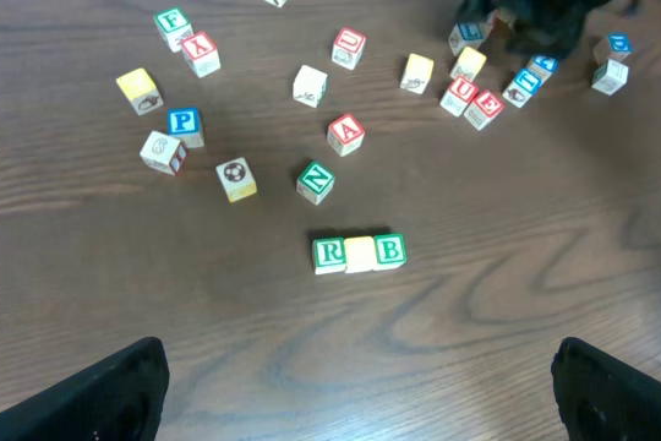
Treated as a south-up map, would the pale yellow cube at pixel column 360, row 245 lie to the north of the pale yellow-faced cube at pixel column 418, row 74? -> yes
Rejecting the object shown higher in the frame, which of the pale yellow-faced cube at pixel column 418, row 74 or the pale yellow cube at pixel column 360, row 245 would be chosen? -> the pale yellow cube
